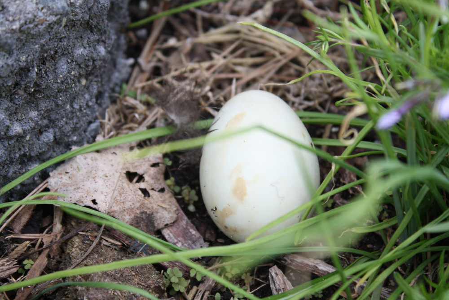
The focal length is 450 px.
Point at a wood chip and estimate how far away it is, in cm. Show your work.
Pixel: (183, 233)
Opposite edges: (171, 224), (204, 247)
Span in the image = sqrt((204 - 171)**2 + (247 - 224)**2) = 40 px
True span ~ 1.6 cm
Depth = focal length * true span / span in the image = 450 * 1.6 / 40 = 18.0 cm
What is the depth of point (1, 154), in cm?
16.0
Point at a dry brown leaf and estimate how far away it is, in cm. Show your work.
Pixel: (117, 188)
Opposite edges: (55, 169), (176, 205)
Span in the image = sqrt((176 - 55)**2 + (205 - 169)**2) = 126 px
True span ~ 5.0 cm
Depth = focal length * true span / span in the image = 450 * 5.0 / 126 = 17.9 cm
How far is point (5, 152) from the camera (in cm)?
16.1
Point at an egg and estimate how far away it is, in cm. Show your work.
Pixel: (256, 166)
Opposite edges: (244, 240), (267, 91)
Span in the image = sqrt((267 - 244)**2 + (240 - 91)**2) = 151 px
True span ~ 5.4 cm
Depth = focal length * true span / span in the image = 450 * 5.4 / 151 = 16.1 cm
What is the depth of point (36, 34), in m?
0.150
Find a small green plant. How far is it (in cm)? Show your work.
Pixel: (189, 197)
Opposite edges: (186, 185), (193, 211)
Span in the image = sqrt((193 - 186)**2 + (211 - 185)**2) = 27 px
True span ~ 1.2 cm
Depth = focal length * true span / span in the image = 450 * 1.2 / 27 = 20.0 cm
